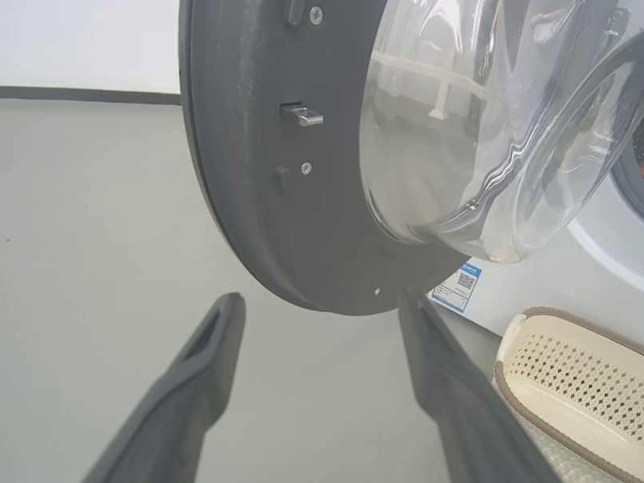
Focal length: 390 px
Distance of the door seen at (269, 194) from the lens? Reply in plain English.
From the lens, the door seen at (269, 194) is about 203mm away.
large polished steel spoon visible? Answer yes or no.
no
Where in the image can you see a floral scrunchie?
I can't tell, because I don't see any floral scrunchie.
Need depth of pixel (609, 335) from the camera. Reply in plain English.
From where the picture was taken, pixel (609, 335) is about 540mm away.
